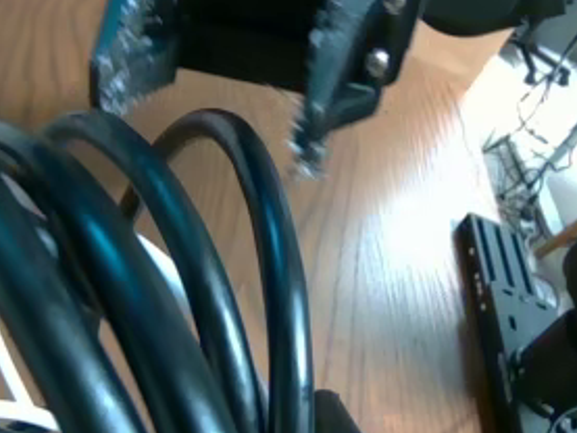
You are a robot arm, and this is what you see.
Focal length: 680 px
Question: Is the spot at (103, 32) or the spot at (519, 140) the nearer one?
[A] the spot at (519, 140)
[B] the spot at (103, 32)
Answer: [B] the spot at (103, 32)

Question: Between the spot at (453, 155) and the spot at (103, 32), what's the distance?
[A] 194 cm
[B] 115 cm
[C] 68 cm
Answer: [C] 68 cm

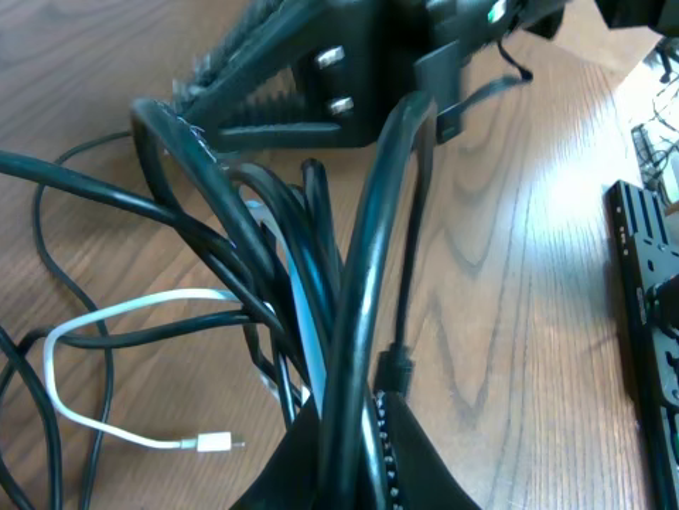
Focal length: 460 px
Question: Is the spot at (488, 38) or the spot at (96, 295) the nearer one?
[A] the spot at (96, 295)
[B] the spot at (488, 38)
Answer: [B] the spot at (488, 38)

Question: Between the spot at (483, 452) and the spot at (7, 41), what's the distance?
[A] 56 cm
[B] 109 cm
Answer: [A] 56 cm

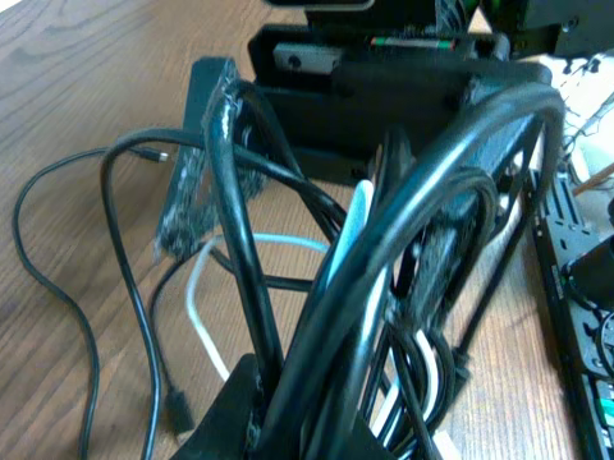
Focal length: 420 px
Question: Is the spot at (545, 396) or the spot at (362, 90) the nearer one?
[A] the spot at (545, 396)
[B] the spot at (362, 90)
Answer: [B] the spot at (362, 90)

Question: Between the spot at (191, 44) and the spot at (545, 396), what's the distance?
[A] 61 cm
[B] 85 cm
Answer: [A] 61 cm

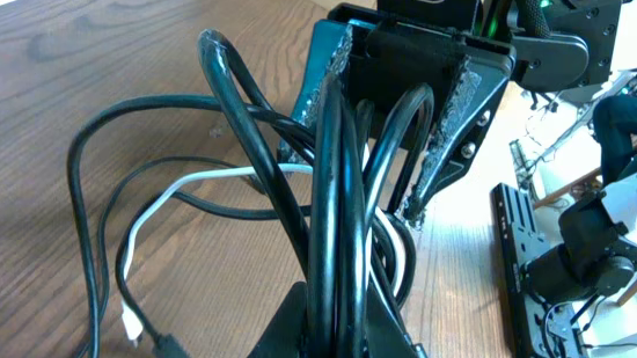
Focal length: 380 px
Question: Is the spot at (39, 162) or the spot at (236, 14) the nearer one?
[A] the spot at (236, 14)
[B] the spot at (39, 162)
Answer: [B] the spot at (39, 162)

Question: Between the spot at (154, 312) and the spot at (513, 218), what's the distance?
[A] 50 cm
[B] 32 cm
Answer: [A] 50 cm

